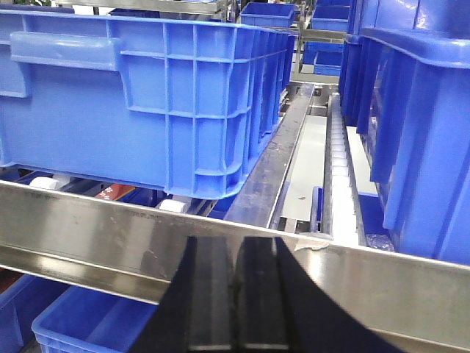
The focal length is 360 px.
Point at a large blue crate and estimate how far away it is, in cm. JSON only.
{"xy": [152, 103], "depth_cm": 34.3}
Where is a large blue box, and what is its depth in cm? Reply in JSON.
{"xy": [415, 130], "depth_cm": 28.4}
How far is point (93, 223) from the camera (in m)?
0.316
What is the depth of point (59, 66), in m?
0.352
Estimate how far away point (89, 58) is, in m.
0.326
